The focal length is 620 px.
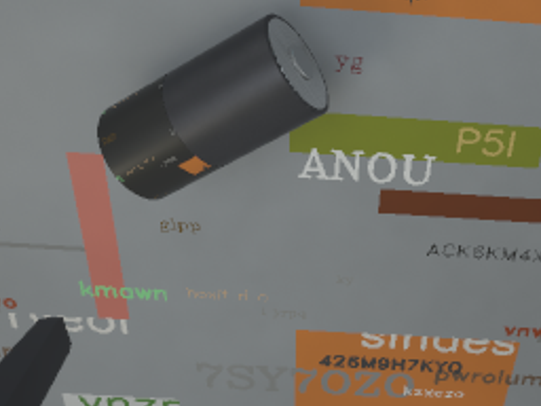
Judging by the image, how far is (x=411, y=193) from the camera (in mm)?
219

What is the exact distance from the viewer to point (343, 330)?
26.5 cm

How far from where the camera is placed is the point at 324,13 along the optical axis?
184mm

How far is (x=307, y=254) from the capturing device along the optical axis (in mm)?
243

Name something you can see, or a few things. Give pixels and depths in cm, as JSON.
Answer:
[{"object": "battery", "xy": [212, 108], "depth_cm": 17.4}]
